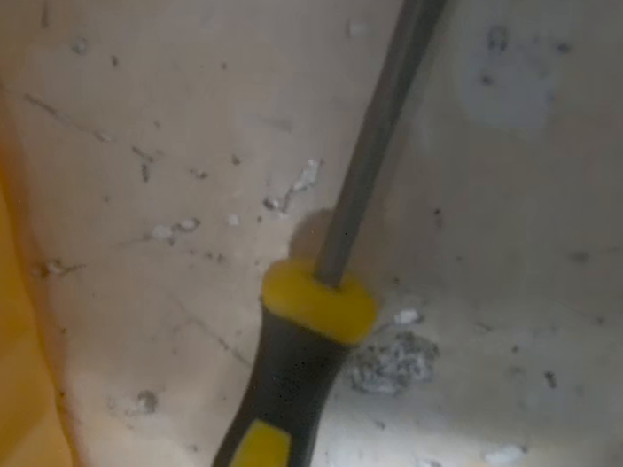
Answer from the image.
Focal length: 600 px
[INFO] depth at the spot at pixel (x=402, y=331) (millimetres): 92
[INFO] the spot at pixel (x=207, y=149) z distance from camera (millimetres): 90
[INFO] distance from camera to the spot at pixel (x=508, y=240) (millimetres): 83
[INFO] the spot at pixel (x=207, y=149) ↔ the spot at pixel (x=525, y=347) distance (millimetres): 55
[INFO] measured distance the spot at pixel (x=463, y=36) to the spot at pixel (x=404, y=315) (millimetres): 37
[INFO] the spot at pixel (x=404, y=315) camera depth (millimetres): 91
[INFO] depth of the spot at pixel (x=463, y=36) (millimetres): 76
